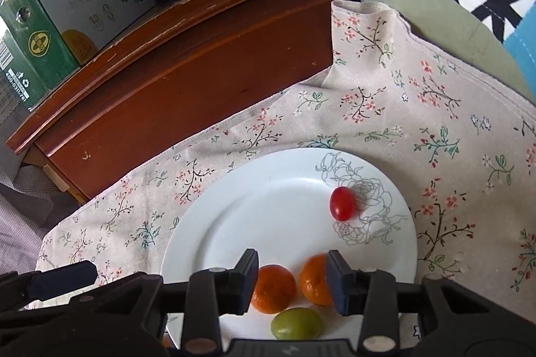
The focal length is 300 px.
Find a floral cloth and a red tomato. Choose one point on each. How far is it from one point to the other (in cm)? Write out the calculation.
Floral cloth: pixel (513, 208), depth ≈ 16.6 cm
Red tomato: pixel (342, 199), depth ≈ 22.0 cm
Gap across the image ≈ 11.6 cm
Depth gap = 22.0 - 16.6 = 5.4 cm
Distance = √(gap across the image² + depth gap²) = √(11.6² + 5.4²) = 12.8 cm
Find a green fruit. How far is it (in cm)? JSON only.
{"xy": [294, 324], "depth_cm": 16.7}
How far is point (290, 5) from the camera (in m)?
0.280
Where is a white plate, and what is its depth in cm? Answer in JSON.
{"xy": [269, 206], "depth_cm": 26.1}
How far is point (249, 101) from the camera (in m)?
0.354
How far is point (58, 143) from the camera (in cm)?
31.5
